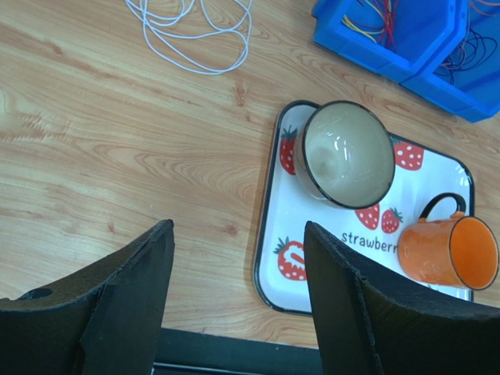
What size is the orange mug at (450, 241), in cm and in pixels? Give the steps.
True size: about 11.5 cm
Edge pixels: (444, 284), (457, 194)
Size in the image = sqrt((457 - 444)^2 + (284 - 194)^2) = 91 px
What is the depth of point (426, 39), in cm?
46.5
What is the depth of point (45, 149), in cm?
34.4
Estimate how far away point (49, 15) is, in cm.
36.7
